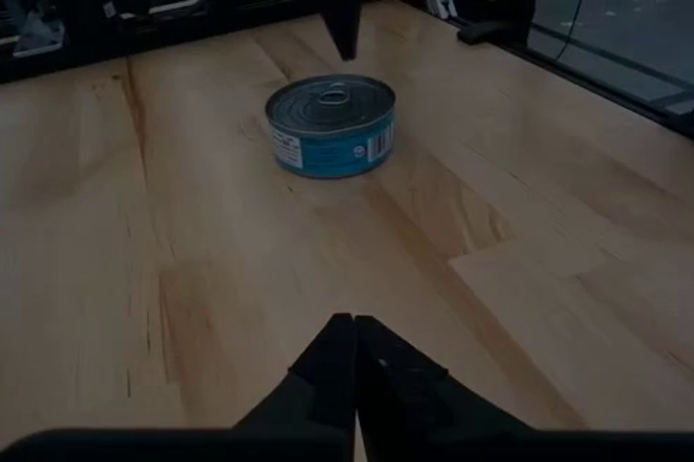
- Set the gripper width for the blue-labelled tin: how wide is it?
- about 0.076 m
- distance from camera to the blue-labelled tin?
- about 0.291 m
